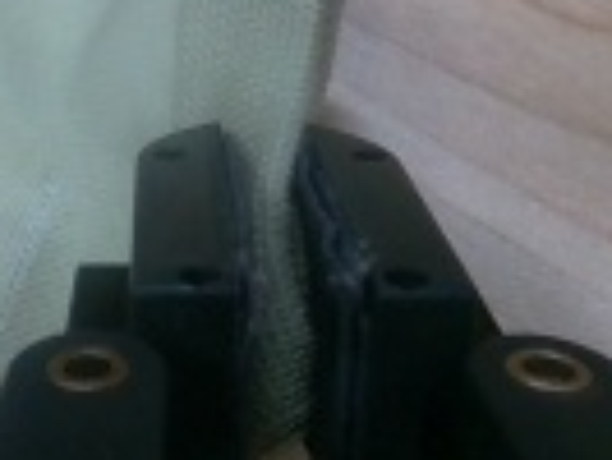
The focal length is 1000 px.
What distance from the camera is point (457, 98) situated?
0.140 metres

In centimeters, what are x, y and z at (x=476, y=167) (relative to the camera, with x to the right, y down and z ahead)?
(2.2, -0.8, 13.6)

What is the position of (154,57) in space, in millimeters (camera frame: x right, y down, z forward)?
(-17, -20, 112)

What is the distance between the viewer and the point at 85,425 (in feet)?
0.214

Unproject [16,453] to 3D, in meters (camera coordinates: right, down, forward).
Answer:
(-0.018, 0.014, 0.062)

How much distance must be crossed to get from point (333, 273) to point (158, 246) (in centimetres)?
1.5

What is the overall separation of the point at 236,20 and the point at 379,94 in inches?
1.44

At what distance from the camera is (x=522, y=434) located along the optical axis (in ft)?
0.224

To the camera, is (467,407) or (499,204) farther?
(499,204)

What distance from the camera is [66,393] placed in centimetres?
6.8

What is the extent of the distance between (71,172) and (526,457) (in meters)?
0.062

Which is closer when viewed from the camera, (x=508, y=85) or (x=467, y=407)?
(x=467, y=407)

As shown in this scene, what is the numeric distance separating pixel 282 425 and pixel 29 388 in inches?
1.21

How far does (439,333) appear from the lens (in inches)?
3.08

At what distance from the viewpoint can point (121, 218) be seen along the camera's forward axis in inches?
4.03

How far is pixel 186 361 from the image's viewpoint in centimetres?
7.7

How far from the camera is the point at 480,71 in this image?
0.141 metres

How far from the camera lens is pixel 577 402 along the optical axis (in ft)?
0.238
